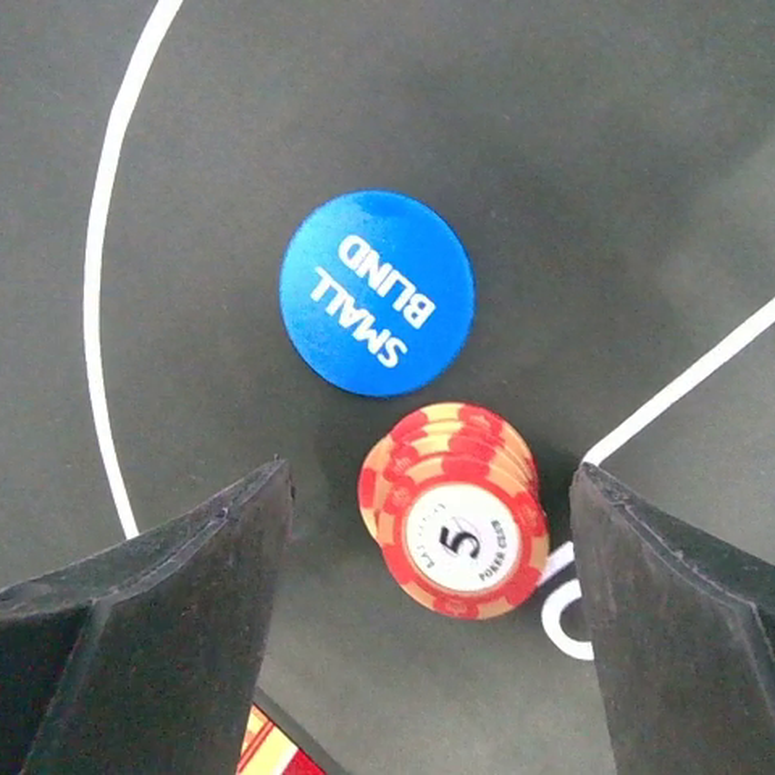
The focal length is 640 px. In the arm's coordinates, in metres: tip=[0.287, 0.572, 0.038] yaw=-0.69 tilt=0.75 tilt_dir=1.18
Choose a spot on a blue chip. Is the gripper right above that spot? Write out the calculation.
Blue chip: at (375, 275)
Where the gripper would land: (428, 478)
Gap right in the image ≈ -0.015 m
Gap up in the image ≈ 0.047 m
Image right, in the arm's axes = (cos(yaw), sin(yaw)) = (cos(-0.69), sin(-0.69)) = (0.771, -0.637)
Image up, in the arm's axes = (-sin(yaw), cos(yaw)) = (0.637, 0.771)
Move = gap right × image right + gap up × image up = -0.015 × (0.771, -0.637) + 0.047 × (0.637, 0.771) = (0.018, 0.046) m
Goal = tip + move = (0.287, 0.572) + (0.018, 0.046) = (0.305, 0.618) m
Distance to move = √(0.018² + 0.046²) = 0.049 m
Lined up (within 0.02 m)? 0.049 ≥ 0.02, so no
